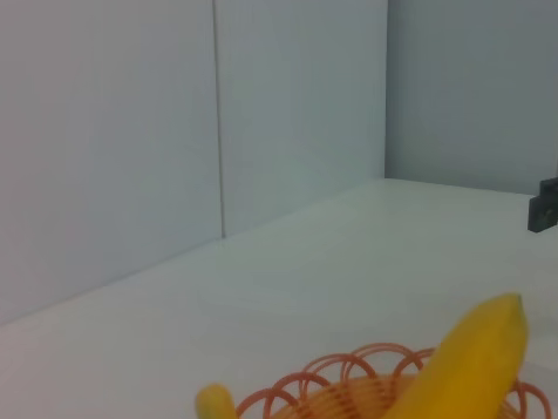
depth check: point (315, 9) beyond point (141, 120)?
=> yes
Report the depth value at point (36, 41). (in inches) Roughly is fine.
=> 21
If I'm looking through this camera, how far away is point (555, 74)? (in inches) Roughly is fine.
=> 35
